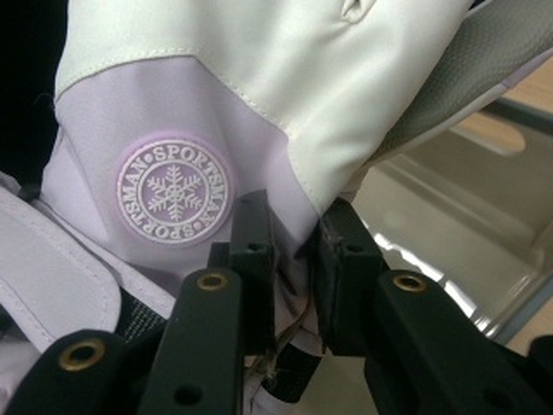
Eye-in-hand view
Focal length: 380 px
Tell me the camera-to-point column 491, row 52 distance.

9.4 centimeters

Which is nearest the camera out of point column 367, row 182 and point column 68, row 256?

point column 68, row 256

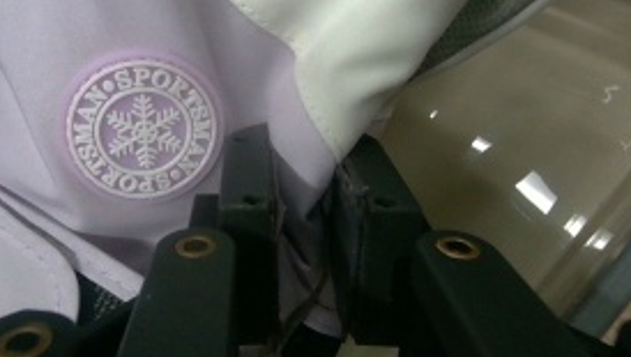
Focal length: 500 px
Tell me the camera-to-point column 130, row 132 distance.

8.1 centimeters

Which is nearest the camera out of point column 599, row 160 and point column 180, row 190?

point column 180, row 190

